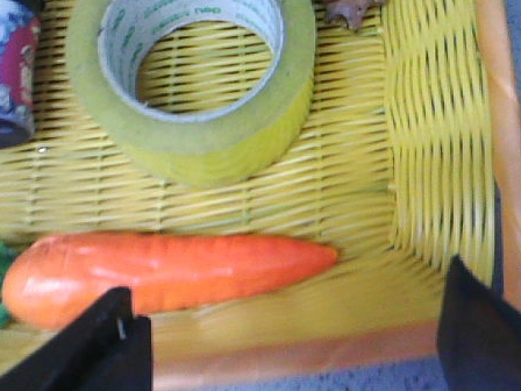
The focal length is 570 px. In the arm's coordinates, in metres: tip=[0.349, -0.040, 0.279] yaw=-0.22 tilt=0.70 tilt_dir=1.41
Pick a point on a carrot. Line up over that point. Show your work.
Carrot: at (57, 278)
Spot straight below the gripper: (307, 343)
Error right in the picture ≈ -0.101 m
Error up in the picture ≈ 0.028 m
Picture right, in the arm's axes = (cos(yaw), sin(yaw)) = (cos(-0.22), sin(-0.22)) = (0.976, -0.218)
Picture up, in the arm's axes = (-sin(yaw), cos(yaw)) = (0.218, 0.976)
Move = error right × picture right + error up × picture up = -0.101 × (0.976, -0.218) + 0.028 × (0.218, 0.976) = (-0.092, 0.049) m
Goal = tip + move = (0.349, -0.040) + (-0.092, 0.049) = (0.257, 0.009) m
Distance to move = √((-0.092)² + 0.049²) = 0.104 m
Lined up before moving (within 0.02 m)? 0.104 ≥ 0.02, so no
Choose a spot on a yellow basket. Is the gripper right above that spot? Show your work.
Yellow basket: at (398, 160)
Spot straight below the gripper: (307, 343)
Error right in the picture ≈ 0.045 m
Error up in the picture ≈ 0.087 m
Picture right, in the arm's axes = (cos(yaw), sin(yaw)) = (cos(-0.22), sin(-0.22)) = (0.976, -0.218)
Picture up, in the arm's axes = (-sin(yaw), cos(yaw)) = (0.218, 0.976)
Move = error right × picture right + error up × picture up = 0.045 × (0.976, -0.218) + 0.087 × (0.218, 0.976) = (0.063, 0.075) m
Goal = tip + move = (0.349, -0.040) + (0.063, 0.075) = (0.412, 0.035) m
Distance to move = √(0.063² + 0.075²) = 0.098 m
Lined up (within 0.02 m)? 0.098 ≥ 0.02, so no
